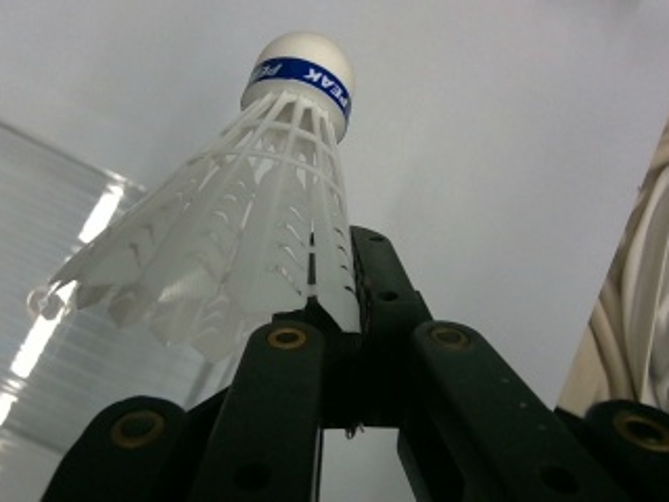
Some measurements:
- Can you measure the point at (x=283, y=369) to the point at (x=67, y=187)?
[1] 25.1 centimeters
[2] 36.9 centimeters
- 1
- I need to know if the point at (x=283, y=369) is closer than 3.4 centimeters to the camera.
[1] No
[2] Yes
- 1
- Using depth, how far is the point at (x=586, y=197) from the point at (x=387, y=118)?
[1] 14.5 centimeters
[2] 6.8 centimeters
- 1
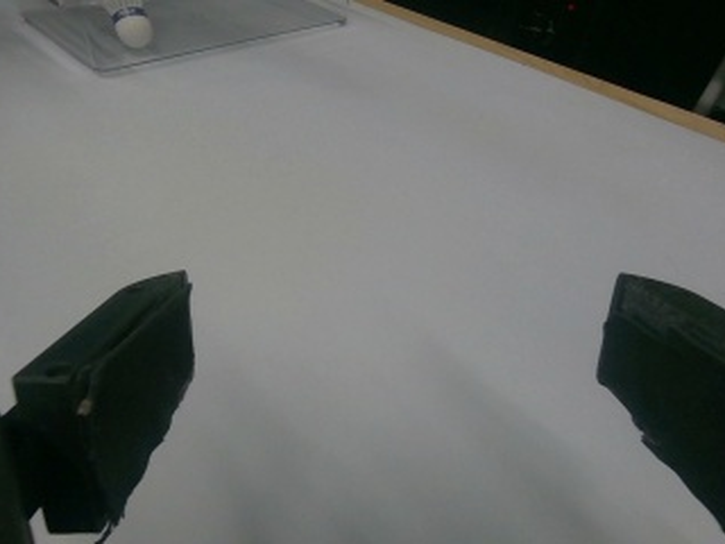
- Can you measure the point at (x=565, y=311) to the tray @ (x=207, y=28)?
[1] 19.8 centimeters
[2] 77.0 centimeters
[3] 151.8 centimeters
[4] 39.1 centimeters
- 4
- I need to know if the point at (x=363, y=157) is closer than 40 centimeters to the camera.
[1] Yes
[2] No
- 1
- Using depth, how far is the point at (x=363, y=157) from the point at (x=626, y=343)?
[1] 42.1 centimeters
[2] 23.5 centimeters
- 2
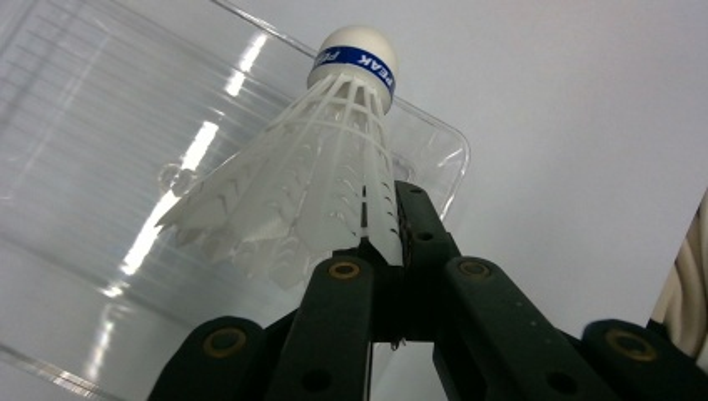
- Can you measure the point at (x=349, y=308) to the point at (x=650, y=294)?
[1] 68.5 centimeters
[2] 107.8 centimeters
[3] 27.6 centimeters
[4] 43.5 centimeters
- 3
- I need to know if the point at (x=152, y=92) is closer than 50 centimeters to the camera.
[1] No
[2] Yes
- 2
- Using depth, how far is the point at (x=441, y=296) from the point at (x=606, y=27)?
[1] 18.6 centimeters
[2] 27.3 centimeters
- 2
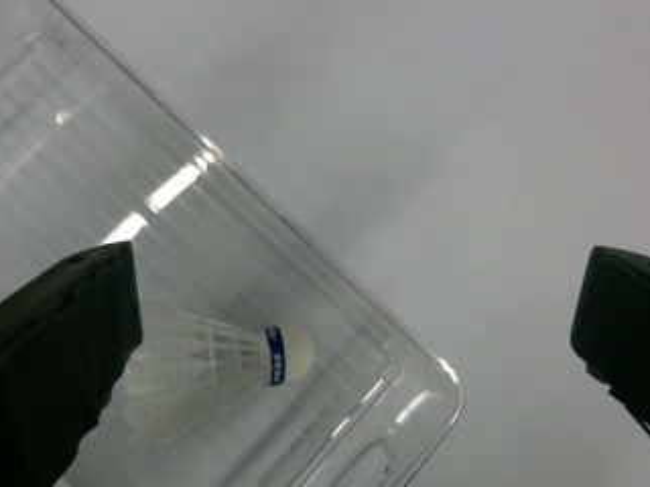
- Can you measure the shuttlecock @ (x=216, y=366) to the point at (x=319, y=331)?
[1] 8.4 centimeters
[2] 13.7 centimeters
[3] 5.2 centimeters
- 3
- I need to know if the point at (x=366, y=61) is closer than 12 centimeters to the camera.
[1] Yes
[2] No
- 2
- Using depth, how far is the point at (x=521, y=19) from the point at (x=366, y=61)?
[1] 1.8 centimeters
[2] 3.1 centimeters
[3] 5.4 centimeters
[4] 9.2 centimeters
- 4
